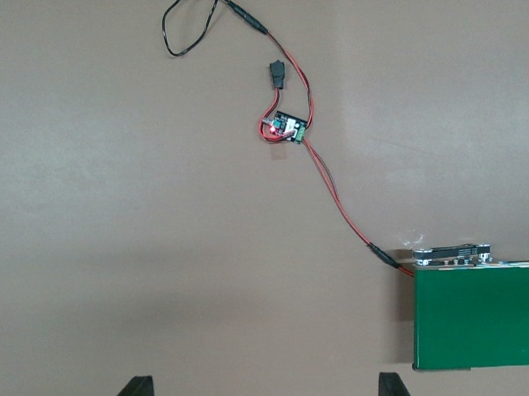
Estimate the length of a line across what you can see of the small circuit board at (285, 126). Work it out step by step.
Real size ≈ 4.9 cm
Opposite edges: (272, 121), (303, 133)
Size in the image = √((303 - 272)² + (133 - 121)²) = 33 px
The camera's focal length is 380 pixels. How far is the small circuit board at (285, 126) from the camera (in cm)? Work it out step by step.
Distance = focal length · real size / size in the image = 380 · 4.9 / 33 = 56.4 cm
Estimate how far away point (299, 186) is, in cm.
58.3
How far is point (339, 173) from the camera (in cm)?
58.1
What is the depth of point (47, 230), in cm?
59.1
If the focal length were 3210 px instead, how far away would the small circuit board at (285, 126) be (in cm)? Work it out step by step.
Distance = focal length · real size / size in the image = 3210 · 4.9 / 33 = 476.6 cm
